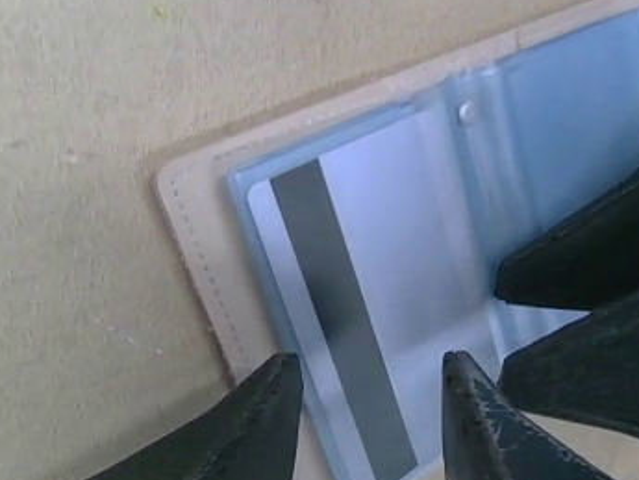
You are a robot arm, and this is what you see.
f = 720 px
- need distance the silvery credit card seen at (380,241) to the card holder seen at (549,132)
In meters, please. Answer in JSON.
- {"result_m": 0.061}
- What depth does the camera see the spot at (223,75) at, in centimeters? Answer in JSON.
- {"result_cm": 15.8}
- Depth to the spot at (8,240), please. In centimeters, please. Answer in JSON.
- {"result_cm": 14.5}
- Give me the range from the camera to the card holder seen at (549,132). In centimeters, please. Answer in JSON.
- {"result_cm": 19.9}
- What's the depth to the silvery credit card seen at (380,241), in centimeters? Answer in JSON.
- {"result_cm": 18.0}
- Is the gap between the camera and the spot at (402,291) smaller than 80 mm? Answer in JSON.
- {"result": false}
